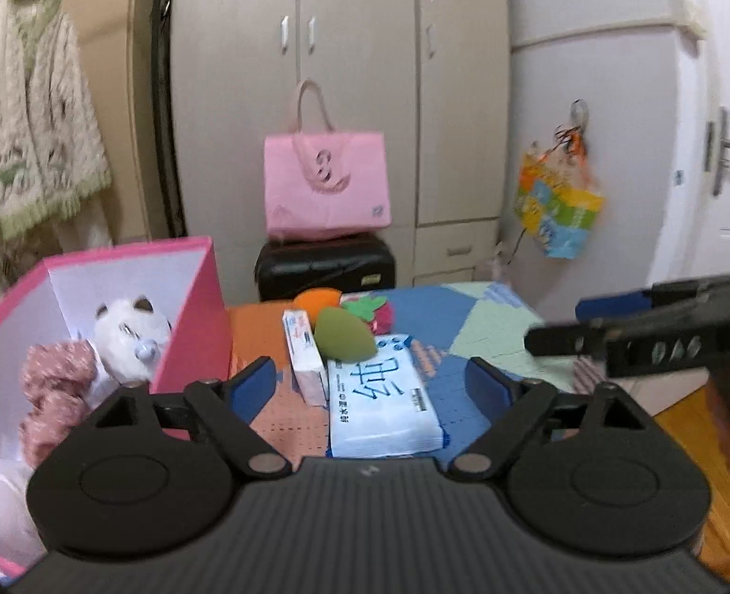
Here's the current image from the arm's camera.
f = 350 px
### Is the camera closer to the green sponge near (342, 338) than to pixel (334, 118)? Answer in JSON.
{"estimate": true}

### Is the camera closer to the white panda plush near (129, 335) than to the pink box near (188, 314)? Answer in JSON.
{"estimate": false}

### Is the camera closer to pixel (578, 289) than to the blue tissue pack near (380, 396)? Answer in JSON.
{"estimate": false}

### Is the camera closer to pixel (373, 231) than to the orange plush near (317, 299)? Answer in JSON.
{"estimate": false}

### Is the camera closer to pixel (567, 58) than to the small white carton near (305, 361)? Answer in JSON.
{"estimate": false}

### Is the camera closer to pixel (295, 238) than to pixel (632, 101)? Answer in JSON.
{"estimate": false}

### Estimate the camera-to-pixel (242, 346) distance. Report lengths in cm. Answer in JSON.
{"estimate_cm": 33.5}

